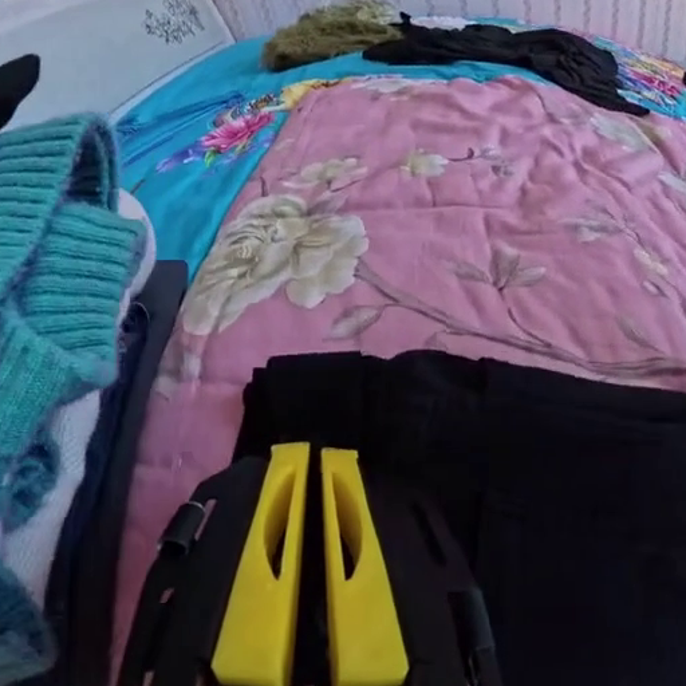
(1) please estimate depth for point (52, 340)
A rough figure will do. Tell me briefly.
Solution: Along the camera's viewing axis, point (52, 340) is 12 centimeters out.
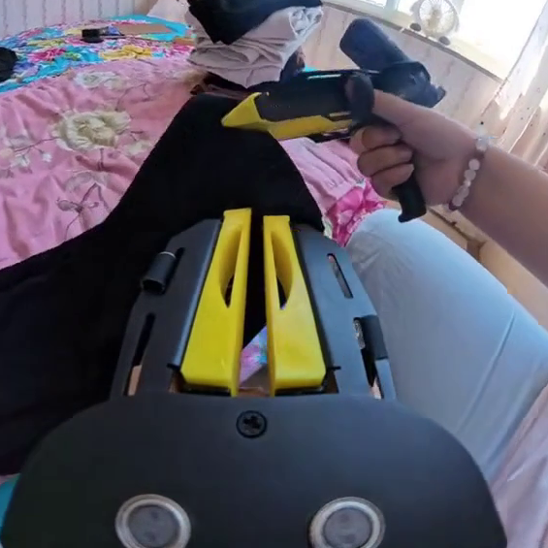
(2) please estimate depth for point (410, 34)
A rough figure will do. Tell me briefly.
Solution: Along the camera's viewing axis, point (410, 34) is 102 centimeters out.
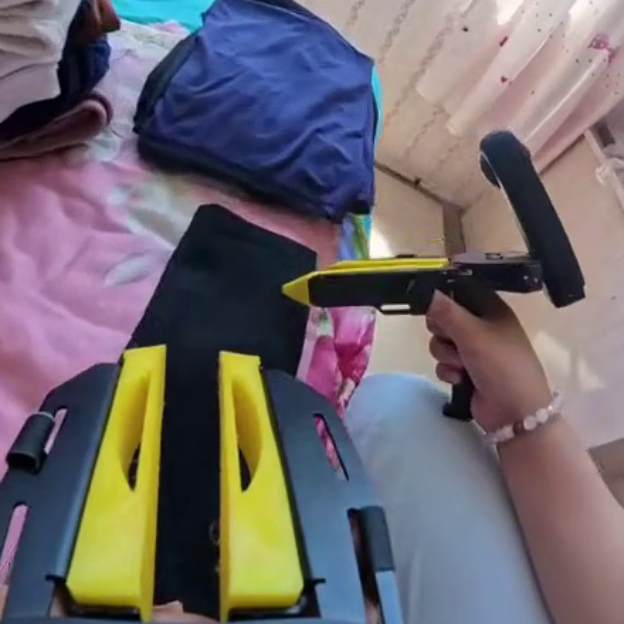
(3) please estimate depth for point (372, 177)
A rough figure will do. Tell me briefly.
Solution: Along the camera's viewing axis, point (372, 177) is 44 centimeters out.
